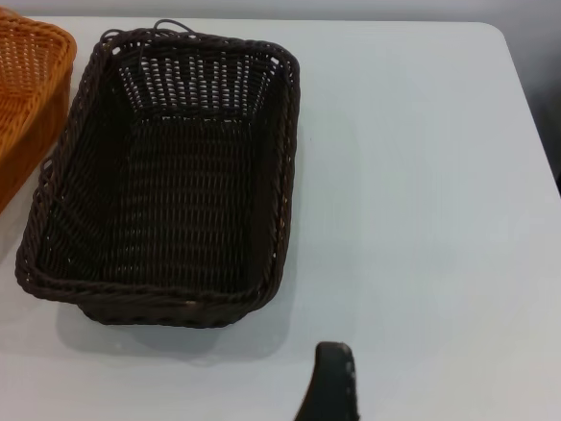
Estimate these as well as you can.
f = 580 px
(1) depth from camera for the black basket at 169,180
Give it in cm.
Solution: Roughly 58.4 centimeters.
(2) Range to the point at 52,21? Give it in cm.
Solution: Roughly 73.5 centimeters.
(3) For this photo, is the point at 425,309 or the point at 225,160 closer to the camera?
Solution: The point at 425,309.
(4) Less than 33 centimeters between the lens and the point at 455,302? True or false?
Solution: False.
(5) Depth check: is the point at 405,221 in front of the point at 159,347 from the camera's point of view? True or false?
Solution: False.
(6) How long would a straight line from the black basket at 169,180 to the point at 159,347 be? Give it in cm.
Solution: Roughly 17.3 centimeters.
